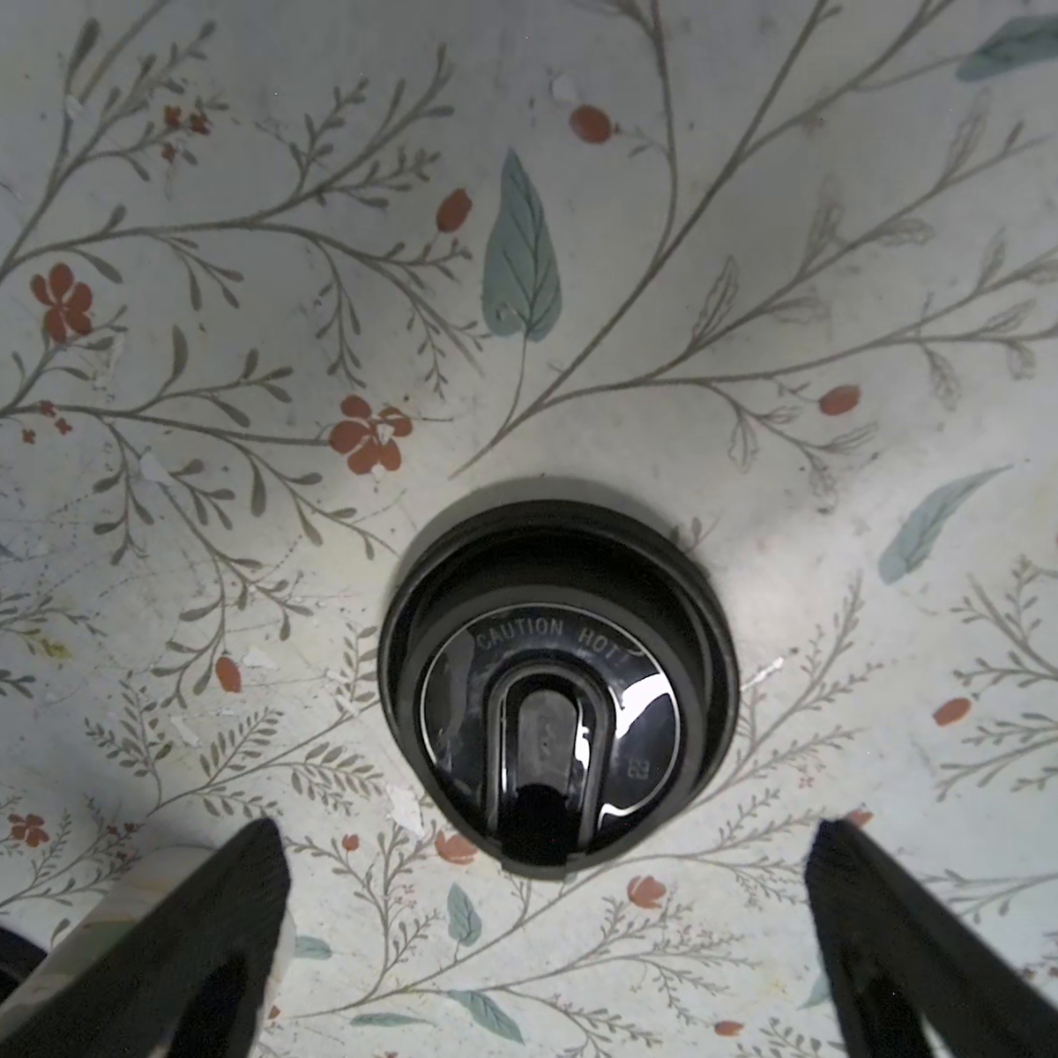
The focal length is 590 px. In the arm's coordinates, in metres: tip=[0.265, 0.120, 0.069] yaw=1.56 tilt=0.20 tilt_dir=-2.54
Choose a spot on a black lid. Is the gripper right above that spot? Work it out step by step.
Black lid: pixel (555, 686)
Spot straight below the gripper: (582, 703)
Offset right in the picture ≈ -0.007 m
Offset up in the picture ≈ 0.003 m
Picture right, in the arm's axes = (cos(yaw), sin(yaw)) = (cos(1.56), sin(1.56)) = (0.011, 1.000)
Picture up, in the arm's axes = (-sin(yaw), cos(yaw)) = (-1.000, 0.011)
Move = offset right × picture right + offset up × picture up = -0.007 × (0.011, 1.000) + 0.003 × (-1.000, 0.011) = (-0.003, -0.007) m
Target = tip + move = (0.265, 0.120) + (-0.003, -0.007) = (0.262, 0.113) m
Length of the move = √((-0.003)² + (-0.007)²) = 0.008 m
Lined up (within 0.02 m)? 0.008 < 0.02, so yes
